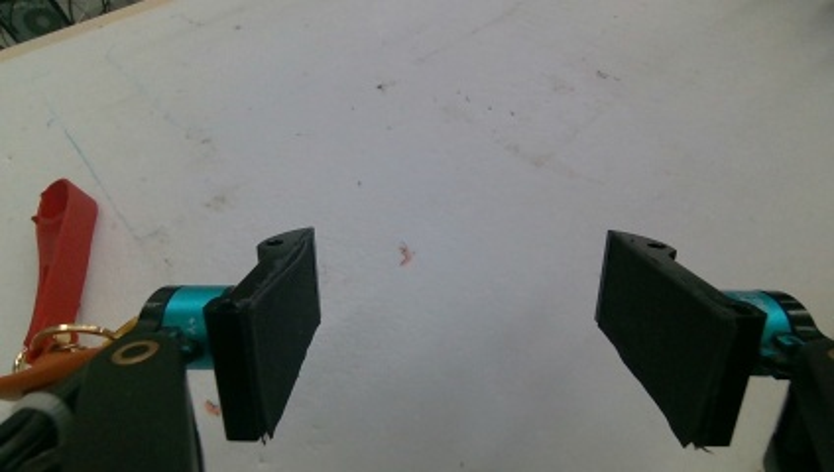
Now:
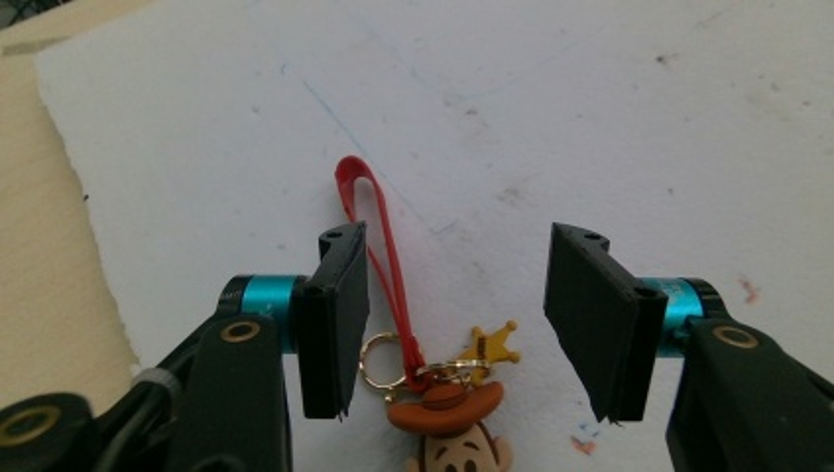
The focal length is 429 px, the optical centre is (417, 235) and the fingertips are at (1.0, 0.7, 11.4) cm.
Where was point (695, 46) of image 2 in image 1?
[411, 75]
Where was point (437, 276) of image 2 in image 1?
[128, 274]
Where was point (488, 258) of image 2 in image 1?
[180, 254]
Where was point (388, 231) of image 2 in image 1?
[92, 241]
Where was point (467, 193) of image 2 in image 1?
[179, 204]
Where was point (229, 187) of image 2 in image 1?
out of view
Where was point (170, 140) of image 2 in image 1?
out of view
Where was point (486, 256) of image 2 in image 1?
[179, 253]
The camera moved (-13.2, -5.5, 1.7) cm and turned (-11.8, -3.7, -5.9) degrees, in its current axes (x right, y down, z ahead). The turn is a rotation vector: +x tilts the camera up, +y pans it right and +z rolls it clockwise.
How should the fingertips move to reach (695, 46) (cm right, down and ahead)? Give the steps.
In image 1: (411, 75)
Lens distortion: small
Corrected for the turn = (411, 75) rotated by (11.8, 3.7, 5.9) degrees = (463, -34)
Parallax in x = 463 - 695 = -232 px
Pixels from centre = 463 - 417 = 46 px
Depth = (focal length * move right - pixels from centre * move ahead) / parallax = (429 * (-13.2) - 46 * 1.7) / (-232) = (-5662.8 - 78.2) / (-232) = -5741 / (-232) = 24.7 cm
Right of the camera ≈ 16.2 cm
Down from the camera ≈ -11.1 cm
From the fingertips = (right, down, depth) - fingertips = (16.2, -11.1, 24.7) - (1.0, 0.7, 11.4) = (15.2, -11.8, 13.3) cm
Is that point where the fingertips would close? no
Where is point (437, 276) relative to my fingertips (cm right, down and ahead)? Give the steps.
In image 1: (128, 274)
Lens distortion: small
Corrected for the turn = (128, 274) rotated by (11.8, 3.7, 5.9) degrees = (166, 158)
Parallax in x = 166 - 437 = -271 px
Pixels from centre = 166 - 417 = -251 px
Depth = (focal length * move right - pixels from centre * move ahead) / parallax = (429 * (-13.2) - (-251) * 1.7) / (-271) = (-5662.8 - (-426.7)) / (-271) = -5236.1 / (-271) = 19.3 cm
Right of the camera = (x - centre x) * depth / focal length = (437 - 417) * 19.3 / 429 = 0.9 cm
Down from the camera = (y - centre y) * depth / focal length = (276 - 235) * 19.3 / 429 = 1.8 cm
From the fingertips = (right, down, depth) - fingertips = (0.9, 1.8, 19.3) - (1.0, 0.7, 11.4) = (-0.1, 1.1, 7.9) cm
Is that point where the fingertips would close? no
